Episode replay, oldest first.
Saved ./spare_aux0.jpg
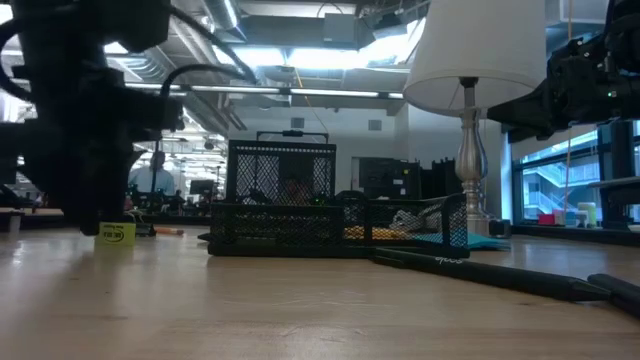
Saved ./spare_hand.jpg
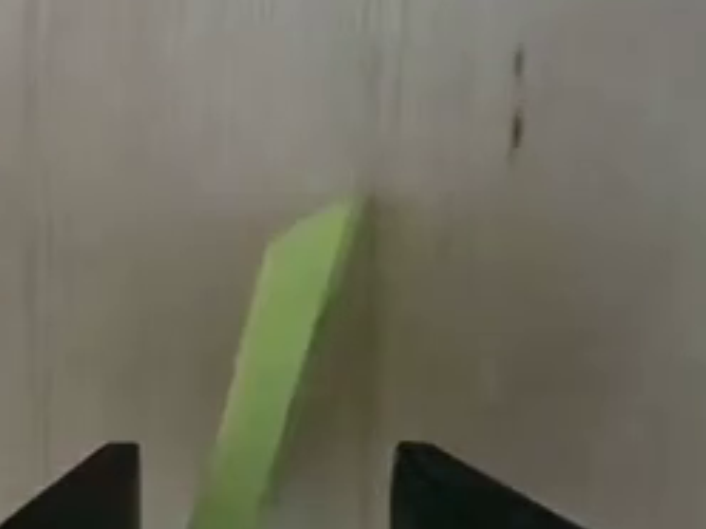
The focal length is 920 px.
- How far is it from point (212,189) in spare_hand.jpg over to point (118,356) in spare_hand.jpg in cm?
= 2.5
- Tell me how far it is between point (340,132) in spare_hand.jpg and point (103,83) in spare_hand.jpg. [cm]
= 3.0
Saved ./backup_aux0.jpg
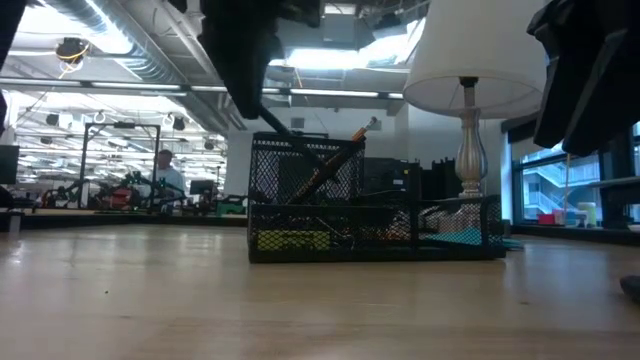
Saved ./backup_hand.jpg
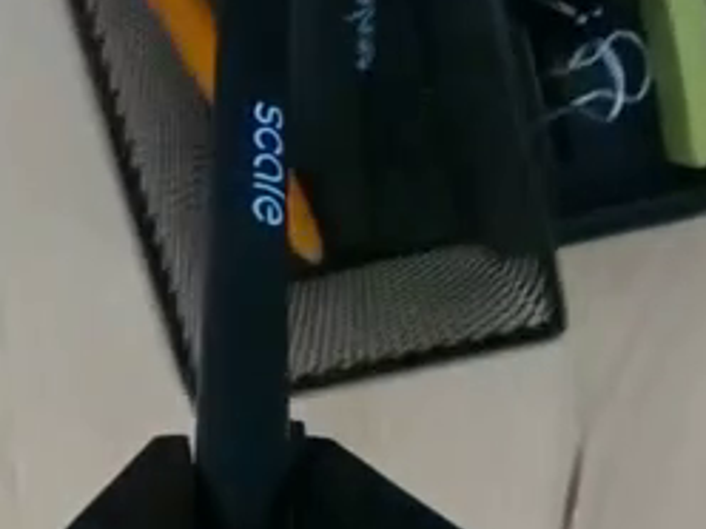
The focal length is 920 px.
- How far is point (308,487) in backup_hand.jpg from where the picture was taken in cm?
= 9.2
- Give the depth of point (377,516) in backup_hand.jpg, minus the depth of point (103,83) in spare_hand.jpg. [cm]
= -2.7
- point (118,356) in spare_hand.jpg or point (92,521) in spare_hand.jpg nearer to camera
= point (92,521) in spare_hand.jpg
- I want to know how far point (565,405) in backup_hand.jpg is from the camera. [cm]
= 23.2
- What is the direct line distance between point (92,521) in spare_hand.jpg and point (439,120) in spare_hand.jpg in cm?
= 5.9
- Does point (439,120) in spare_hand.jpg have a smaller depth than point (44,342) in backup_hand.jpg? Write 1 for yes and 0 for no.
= 1
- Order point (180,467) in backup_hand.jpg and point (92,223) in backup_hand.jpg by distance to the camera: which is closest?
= point (180,467) in backup_hand.jpg
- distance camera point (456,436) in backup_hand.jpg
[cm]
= 23.4
